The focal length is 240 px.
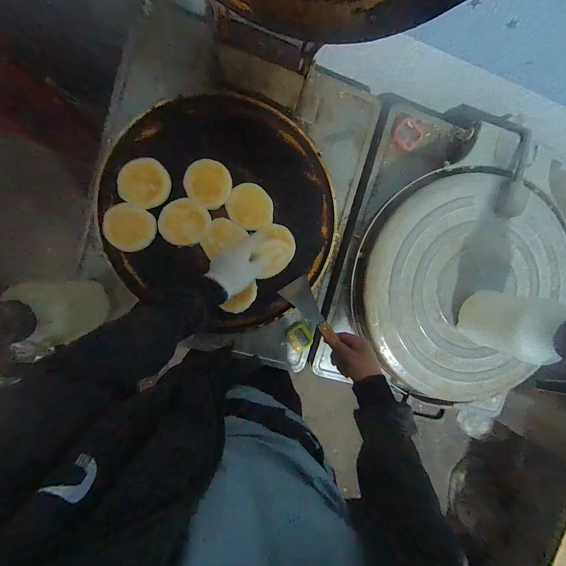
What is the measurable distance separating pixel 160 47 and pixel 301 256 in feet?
2.053

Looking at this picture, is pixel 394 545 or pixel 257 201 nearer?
pixel 394 545

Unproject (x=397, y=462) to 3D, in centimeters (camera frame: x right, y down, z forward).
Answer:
(18.3, 28.8, 38.6)

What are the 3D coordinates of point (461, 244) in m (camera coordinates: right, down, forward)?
(0.438, -0.093, 0.589)

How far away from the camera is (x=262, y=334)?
664mm

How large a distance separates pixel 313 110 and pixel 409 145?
26.9 centimetres

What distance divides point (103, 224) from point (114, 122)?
26.8 centimetres

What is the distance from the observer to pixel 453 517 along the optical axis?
64.20 inches

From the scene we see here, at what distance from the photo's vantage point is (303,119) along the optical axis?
0.623m

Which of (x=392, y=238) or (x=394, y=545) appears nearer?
(x=394, y=545)

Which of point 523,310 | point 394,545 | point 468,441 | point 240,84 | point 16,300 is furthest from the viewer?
point 468,441

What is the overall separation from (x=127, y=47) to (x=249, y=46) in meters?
0.294

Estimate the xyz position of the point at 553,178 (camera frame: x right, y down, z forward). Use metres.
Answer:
(0.900, -0.348, 0.799)

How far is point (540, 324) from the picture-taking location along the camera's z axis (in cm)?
44.3

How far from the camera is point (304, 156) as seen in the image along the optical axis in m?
0.594

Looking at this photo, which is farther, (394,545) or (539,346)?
(539,346)

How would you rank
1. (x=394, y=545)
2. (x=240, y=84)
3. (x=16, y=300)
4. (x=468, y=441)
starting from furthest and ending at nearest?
(x=468, y=441) > (x=240, y=84) > (x=16, y=300) > (x=394, y=545)

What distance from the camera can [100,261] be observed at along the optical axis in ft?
1.977

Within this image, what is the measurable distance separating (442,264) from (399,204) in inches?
7.05

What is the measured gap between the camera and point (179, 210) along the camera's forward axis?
56.0 cm

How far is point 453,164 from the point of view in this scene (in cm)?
59.1

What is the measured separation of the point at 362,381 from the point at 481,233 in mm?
481

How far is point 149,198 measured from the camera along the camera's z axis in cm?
54.1
